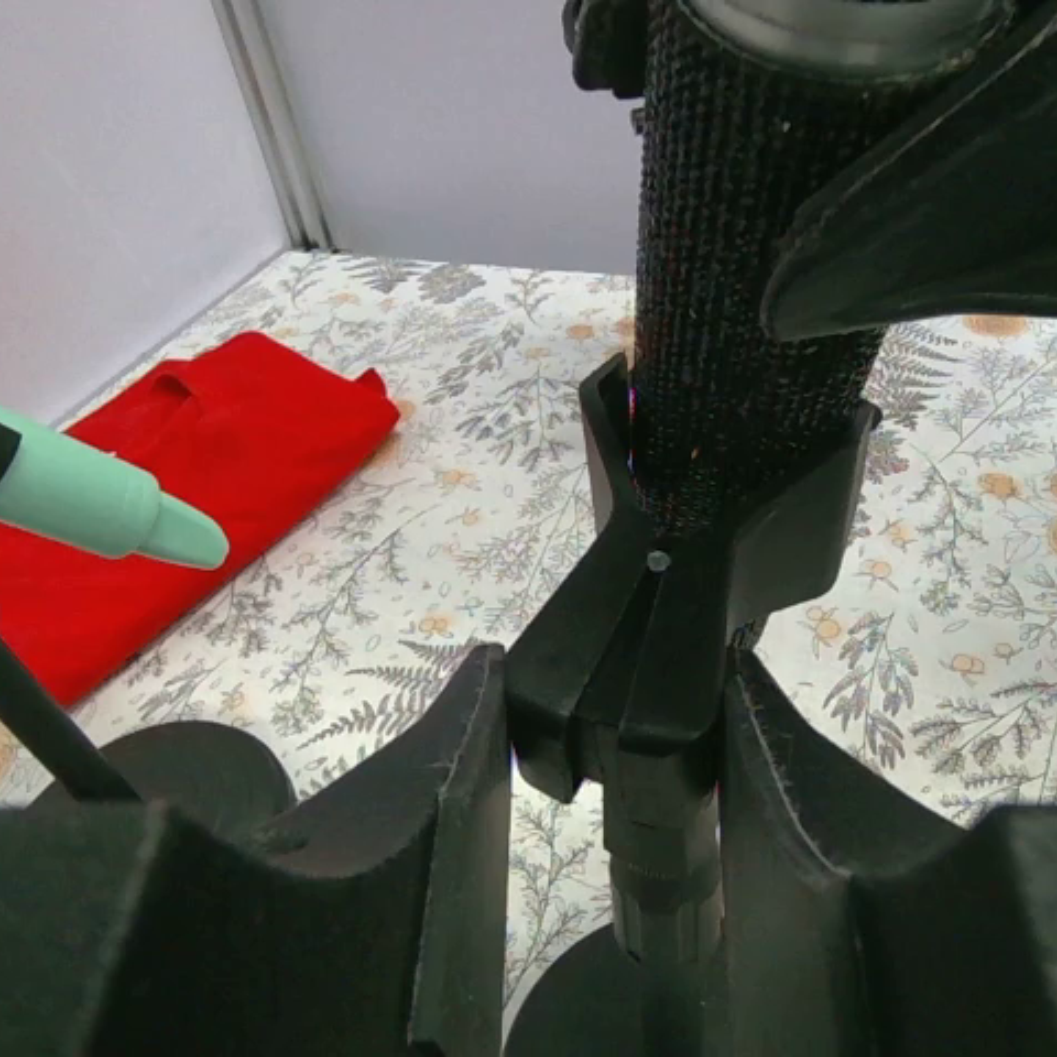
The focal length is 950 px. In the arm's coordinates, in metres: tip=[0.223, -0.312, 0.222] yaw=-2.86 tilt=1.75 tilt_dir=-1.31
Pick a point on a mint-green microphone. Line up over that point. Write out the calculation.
Mint-green microphone: at (75, 496)
Where the gripper would land: (627, 657)
Gap right in the picture ≈ -0.177 m
Gap up in the picture ≈ 0.128 m
Picture right, in the arm's axes = (cos(yaw), sin(yaw)) = (cos(-2.86), sin(-2.86)) = (-0.961, -0.278)
Picture up, in the arm's axes = (-sin(yaw), cos(yaw)) = (0.278, -0.961)
Move = gap right × picture right + gap up × picture up = -0.177 × (-0.961, -0.278) + 0.128 × (0.278, -0.961) = (0.206, -0.074) m
New position = tip + move = (0.223, -0.312) + (0.206, -0.074) = (0.429, -0.386) m
Distance to move = √(0.206² + (-0.074)²) = 0.219 m
Lined up to begin with (within 0.02 m)? 0.219 ≥ 0.02, so no
